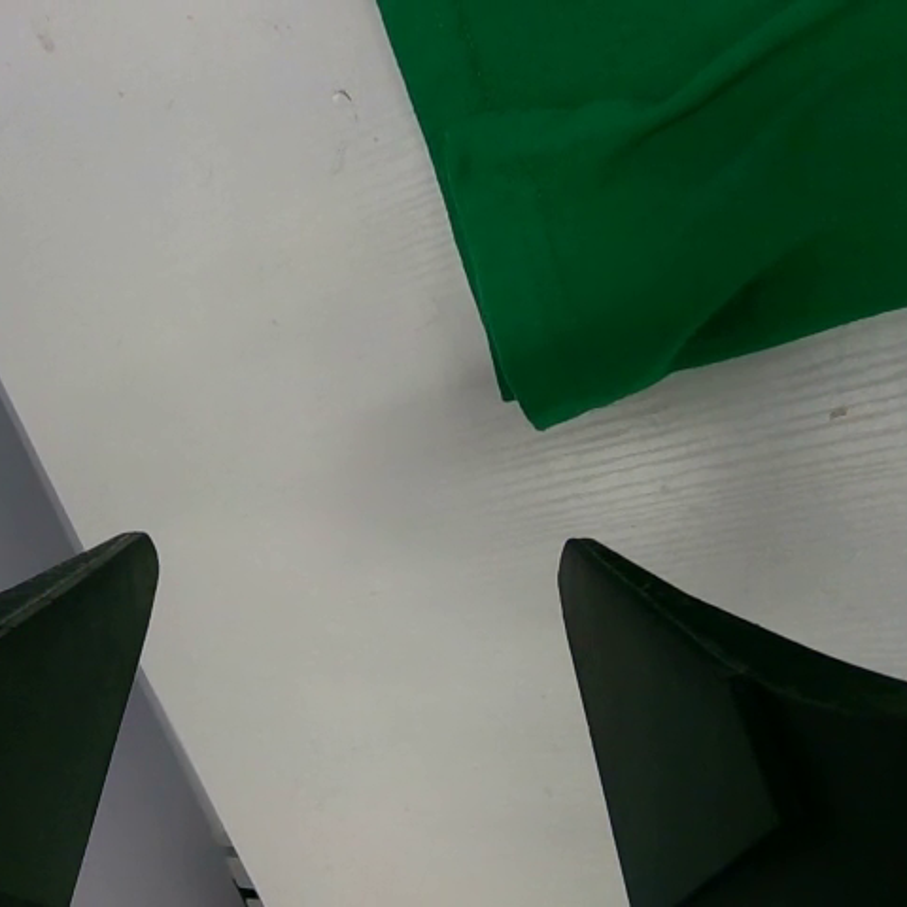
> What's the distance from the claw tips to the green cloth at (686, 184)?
Approx. 116 mm.
